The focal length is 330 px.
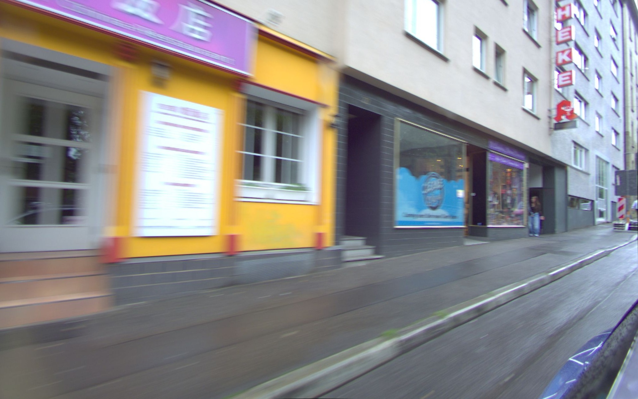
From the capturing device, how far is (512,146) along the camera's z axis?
11.4 meters

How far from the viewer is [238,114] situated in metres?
4.77

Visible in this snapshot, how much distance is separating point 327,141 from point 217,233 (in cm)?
255

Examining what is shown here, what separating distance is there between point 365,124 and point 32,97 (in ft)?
18.9

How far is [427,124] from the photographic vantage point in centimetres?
807

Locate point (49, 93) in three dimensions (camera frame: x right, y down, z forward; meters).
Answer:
(-3.59, -1.33, 4.47)

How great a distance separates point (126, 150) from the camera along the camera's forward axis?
12.7ft

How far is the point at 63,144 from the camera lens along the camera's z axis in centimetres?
453

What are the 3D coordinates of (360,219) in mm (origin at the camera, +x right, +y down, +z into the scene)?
(1026, 511, 7463)

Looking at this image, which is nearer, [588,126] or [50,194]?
[50,194]

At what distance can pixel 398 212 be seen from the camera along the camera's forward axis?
23.9 ft

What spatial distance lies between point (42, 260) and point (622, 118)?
116ft

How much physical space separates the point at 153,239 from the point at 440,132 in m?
7.12

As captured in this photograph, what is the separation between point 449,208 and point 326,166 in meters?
4.47

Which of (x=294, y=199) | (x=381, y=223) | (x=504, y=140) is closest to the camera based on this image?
(x=294, y=199)

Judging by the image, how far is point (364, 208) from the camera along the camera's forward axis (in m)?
7.36

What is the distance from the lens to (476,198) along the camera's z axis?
10714 mm

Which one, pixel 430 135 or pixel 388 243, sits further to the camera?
pixel 430 135

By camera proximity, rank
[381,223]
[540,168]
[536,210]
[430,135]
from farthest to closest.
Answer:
[540,168], [536,210], [430,135], [381,223]

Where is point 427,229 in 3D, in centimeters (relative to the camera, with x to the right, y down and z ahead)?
(271, 79, 794)

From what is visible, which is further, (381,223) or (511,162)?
(511,162)

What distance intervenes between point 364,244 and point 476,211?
5369mm

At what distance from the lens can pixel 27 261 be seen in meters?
4.17
